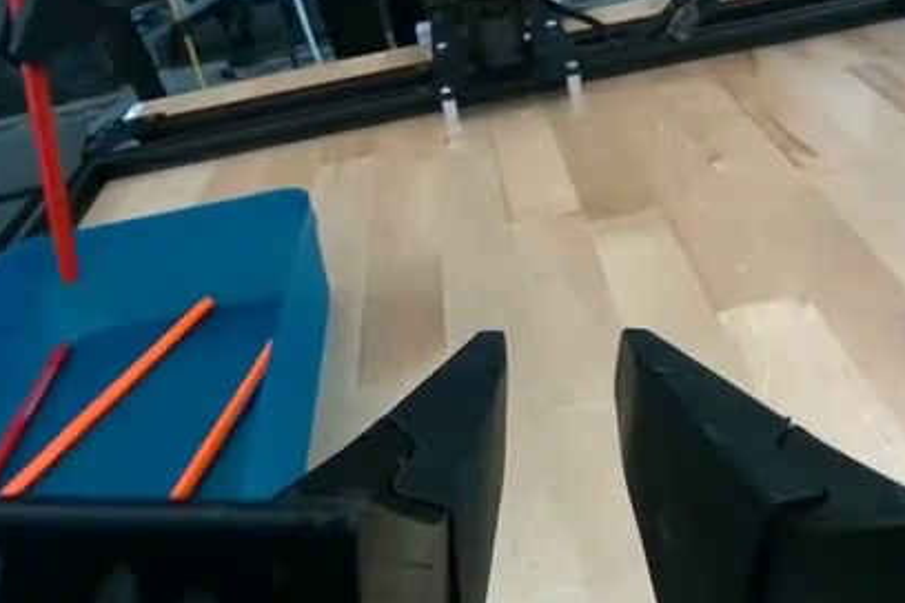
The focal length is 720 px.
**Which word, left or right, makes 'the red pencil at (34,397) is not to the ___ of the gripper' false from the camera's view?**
left

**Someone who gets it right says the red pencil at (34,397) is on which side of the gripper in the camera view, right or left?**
left

